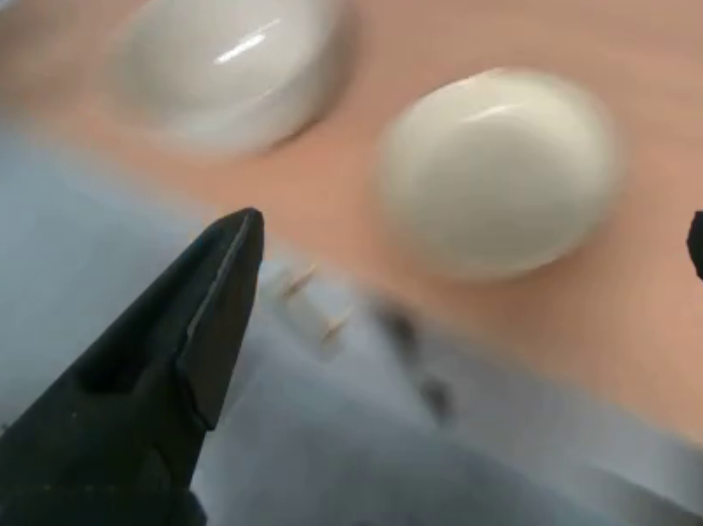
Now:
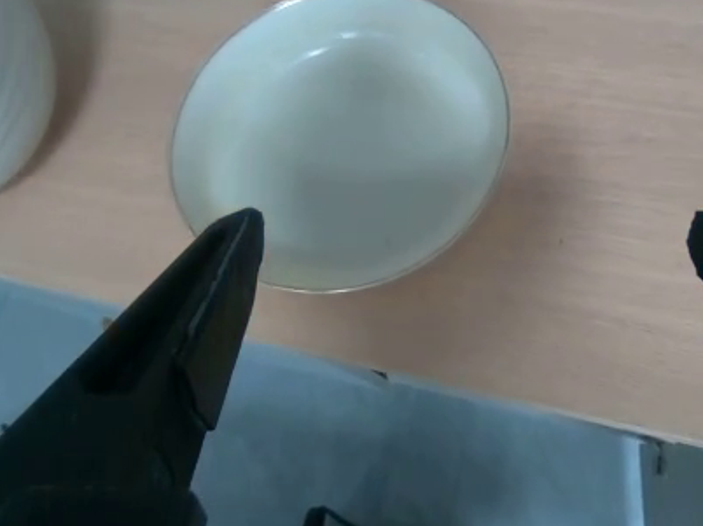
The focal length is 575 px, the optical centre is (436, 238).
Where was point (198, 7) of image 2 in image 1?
[405, 74]
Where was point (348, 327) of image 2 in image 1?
[467, 310]
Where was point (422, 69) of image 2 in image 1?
[559, 143]
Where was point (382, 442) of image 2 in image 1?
[433, 490]
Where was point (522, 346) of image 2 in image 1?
[593, 350]
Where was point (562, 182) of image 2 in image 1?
[648, 242]
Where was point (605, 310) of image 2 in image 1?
[663, 339]
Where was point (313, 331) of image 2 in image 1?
[442, 307]
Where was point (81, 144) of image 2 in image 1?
[306, 150]
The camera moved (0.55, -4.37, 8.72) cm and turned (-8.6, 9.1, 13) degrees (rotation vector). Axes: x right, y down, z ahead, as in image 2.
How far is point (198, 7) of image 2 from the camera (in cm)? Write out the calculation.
Same point in image 1: (405, 74)
Lens distortion: small
Corrected for the turn = (405, 74) rotated by (8.6, -9.1, -13) degrees = (258, -6)
Shift in x = 258 − 198 = 60 px
Pixels from centre = 258 − 436 = -178 px
Depth = (focal length × move right − pixels from centre × move ahead) ÷ shift = (575 × 0.55 − (-178) × 8.72) ÷ 60 = (316.25 − (-1552.16)) ÷ 60 = 1868.41 ÷ 60 = 31.1 cm
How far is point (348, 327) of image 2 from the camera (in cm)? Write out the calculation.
Same point in image 1: (467, 310)
Lens distortion: small
Corrected for the turn = (467, 310) rotated by (8.6, -9.1, -13) degrees = (382, 226)
Shift in y = 226 − 327 = -101 px
Pixels from centre = 226 − 238 = -12 px
Depth = (focal length × move down − pixels from centre × move ahead) ÷ shift = (575 × (-4.37) − (-12) × 8.72) ÷ (-101) = (-2512.75 − (-104.64)) ÷ (-101) = -2408.11 ÷ (-101) = 23.8 cm
